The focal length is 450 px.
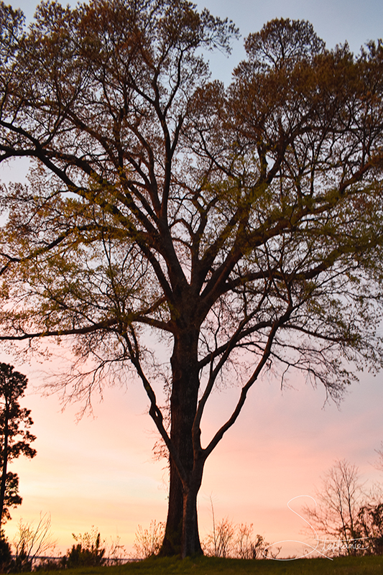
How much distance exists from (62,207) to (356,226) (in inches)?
297

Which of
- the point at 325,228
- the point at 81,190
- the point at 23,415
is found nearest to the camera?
the point at 325,228

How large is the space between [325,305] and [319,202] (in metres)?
2.60

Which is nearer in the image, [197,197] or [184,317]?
[184,317]

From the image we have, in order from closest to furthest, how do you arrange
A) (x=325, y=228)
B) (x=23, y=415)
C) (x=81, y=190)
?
(x=325, y=228)
(x=81, y=190)
(x=23, y=415)

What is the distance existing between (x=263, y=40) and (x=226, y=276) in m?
7.77

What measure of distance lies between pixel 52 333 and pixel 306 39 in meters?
11.8

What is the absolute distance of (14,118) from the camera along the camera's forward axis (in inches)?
442

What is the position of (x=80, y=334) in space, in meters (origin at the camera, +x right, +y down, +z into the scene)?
(-3.23, 1.37, 13.18)

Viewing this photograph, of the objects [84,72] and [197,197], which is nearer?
[84,72]

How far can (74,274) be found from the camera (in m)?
10.1

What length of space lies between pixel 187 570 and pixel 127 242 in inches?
293

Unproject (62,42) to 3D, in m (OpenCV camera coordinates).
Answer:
(-3.31, -6.28, 11.57)

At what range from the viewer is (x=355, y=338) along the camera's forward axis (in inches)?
436

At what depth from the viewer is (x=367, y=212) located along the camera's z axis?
34.5 ft

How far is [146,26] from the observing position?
527 inches

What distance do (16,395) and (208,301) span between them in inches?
414

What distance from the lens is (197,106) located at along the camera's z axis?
48.5 feet

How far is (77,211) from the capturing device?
11.3 metres

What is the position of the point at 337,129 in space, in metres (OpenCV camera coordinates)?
(3.86, -4.17, 11.95)

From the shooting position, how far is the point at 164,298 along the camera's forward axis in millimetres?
13461

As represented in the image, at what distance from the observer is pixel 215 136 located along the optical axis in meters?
14.2
